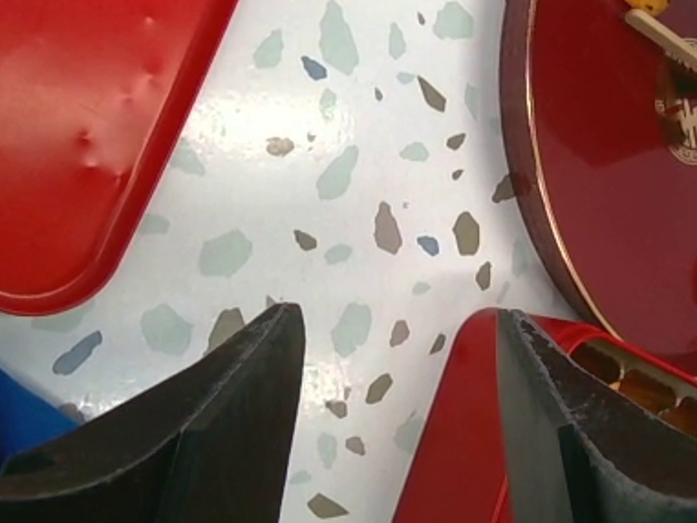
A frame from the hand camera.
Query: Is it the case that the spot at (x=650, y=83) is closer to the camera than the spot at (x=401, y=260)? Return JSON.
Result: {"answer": false}
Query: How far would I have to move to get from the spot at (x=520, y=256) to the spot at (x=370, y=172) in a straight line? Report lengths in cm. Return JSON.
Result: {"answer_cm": 8.8}
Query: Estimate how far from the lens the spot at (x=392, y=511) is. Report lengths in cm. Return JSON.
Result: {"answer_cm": 29.3}
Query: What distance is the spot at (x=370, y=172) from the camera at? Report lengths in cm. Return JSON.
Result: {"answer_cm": 27.6}
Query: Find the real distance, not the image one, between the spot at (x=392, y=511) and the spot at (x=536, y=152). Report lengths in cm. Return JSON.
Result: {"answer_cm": 15.6}
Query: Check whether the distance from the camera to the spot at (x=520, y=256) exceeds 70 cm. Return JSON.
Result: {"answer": false}
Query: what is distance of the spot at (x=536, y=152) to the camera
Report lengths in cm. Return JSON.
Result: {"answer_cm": 28.5}
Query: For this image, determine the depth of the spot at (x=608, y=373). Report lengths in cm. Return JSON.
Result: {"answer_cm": 28.8}
